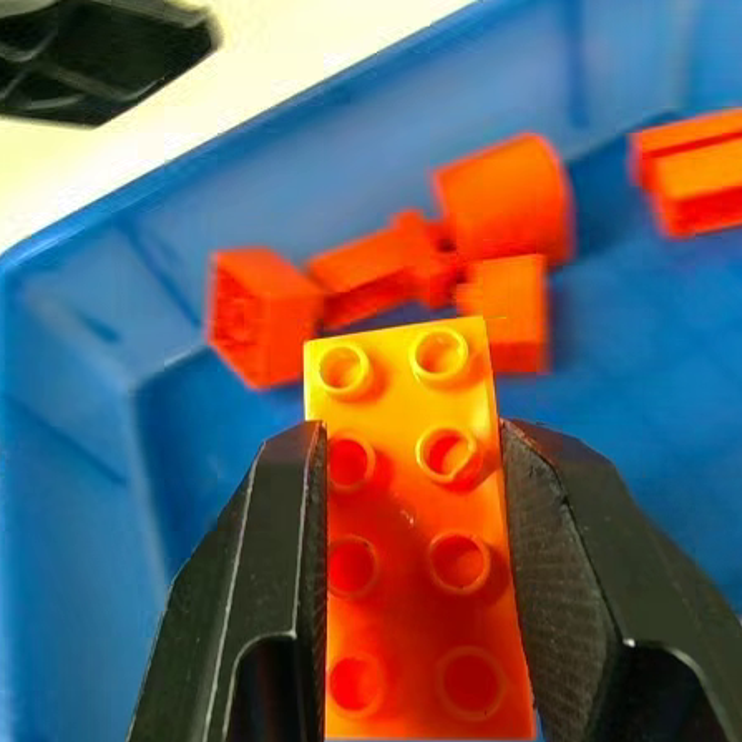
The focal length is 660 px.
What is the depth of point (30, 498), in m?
0.150
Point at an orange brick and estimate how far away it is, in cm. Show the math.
Location: (417, 565)
Edge pixels: (404, 325), (431, 741)
Span in the image = √((431 - 404)² + (741 - 325)²) = 417 px
Actual span ≈ 5.9 cm
Depth = focal length × actual span / span in the image = 660 × 5.9 / 417 = 9.3 cm
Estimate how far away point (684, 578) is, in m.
0.061
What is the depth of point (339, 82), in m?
0.187
